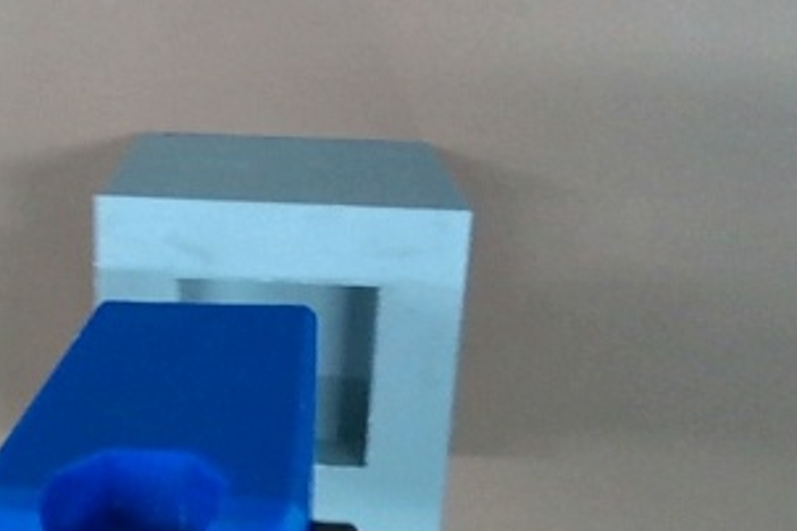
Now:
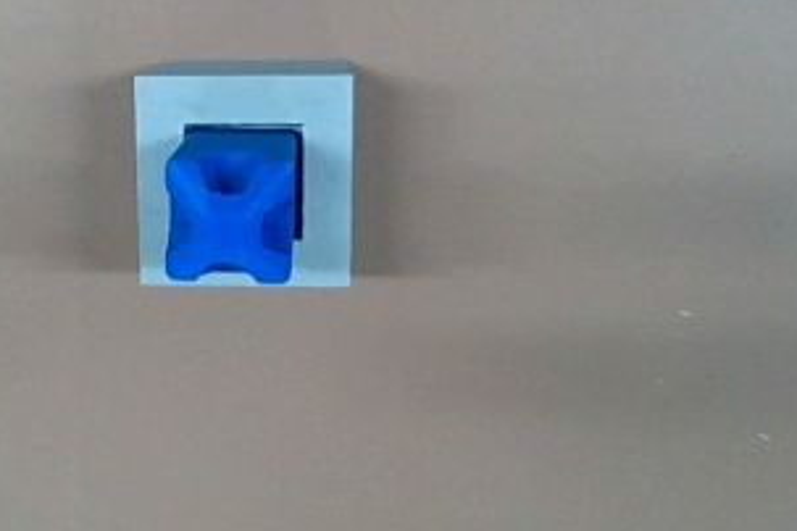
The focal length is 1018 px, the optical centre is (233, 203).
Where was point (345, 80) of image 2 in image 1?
[457, 218]
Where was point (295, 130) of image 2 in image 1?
[367, 294]
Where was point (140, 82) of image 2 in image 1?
[107, 206]
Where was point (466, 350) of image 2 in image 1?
out of view
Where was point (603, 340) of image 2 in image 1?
out of view
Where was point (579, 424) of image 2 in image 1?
out of view
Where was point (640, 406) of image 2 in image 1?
out of view
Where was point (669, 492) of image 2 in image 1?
out of view
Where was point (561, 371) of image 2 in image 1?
out of view
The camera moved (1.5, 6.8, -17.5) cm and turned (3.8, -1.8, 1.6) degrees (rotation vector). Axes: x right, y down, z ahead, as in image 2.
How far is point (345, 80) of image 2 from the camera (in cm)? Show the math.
In image 1: (457, 218)
Lens distortion: small
Corrected for the turn = (457, 218) rotated by (-3.8, 1.8, -1.6) degrees = (493, 279)
Shift in y = 279 - 80 = 199 px
Pixels from centre = 279 - 203 = 76 px
Depth = (focal length * move down - pixels from centre * move ahead) / shift = (1018 * 6.8 - 76 * (-17.5)) / 199 = (6922.4 - (-1330)) / 199 = 8252.4 / 199 = 41.5 cm
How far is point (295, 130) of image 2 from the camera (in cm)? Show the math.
In image 1: (367, 294)
Lens distortion: small
Corrected for the turn = (367, 294) rotated by (-3.8, 1.8, -1.6) degrees = (404, 359)
Shift in y = 359 - 130 = 229 px
Pixels from centre = 359 - 203 = 156 px
Depth = (focal length * move down - pixels from centre * move ahead) / shift = (1018 * 6.8 - 156 * (-17.5)) / 229 = (6922.4 - (-2730)) / 229 = 9652.4 / 229 = 42.2 cm
